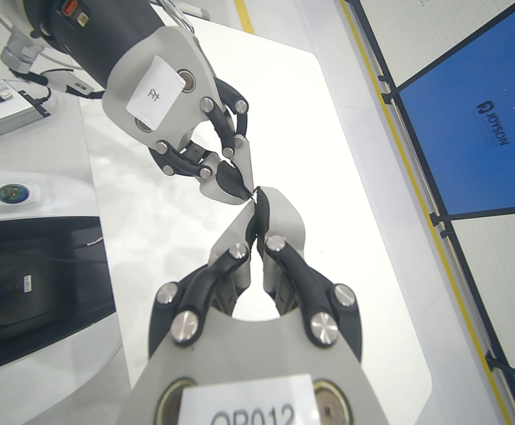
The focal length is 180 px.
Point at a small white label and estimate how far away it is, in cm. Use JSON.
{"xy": [152, 94], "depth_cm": 11.3}
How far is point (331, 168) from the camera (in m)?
0.449
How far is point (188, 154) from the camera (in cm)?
14.8
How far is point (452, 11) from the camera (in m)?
1.417
